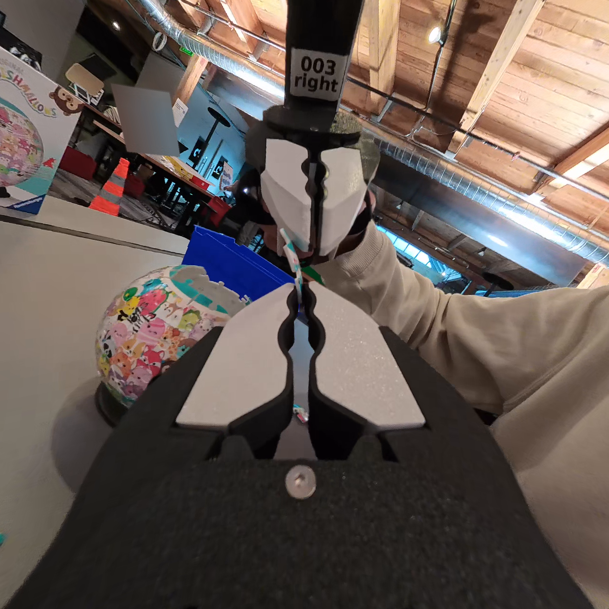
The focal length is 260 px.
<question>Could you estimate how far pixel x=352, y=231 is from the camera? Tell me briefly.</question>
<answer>Estimated at 21.6 centimeters.</answer>
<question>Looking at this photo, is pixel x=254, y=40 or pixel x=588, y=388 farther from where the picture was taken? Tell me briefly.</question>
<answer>pixel x=254, y=40</answer>
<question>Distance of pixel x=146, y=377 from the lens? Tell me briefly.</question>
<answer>About 16.4 centimeters.</answer>
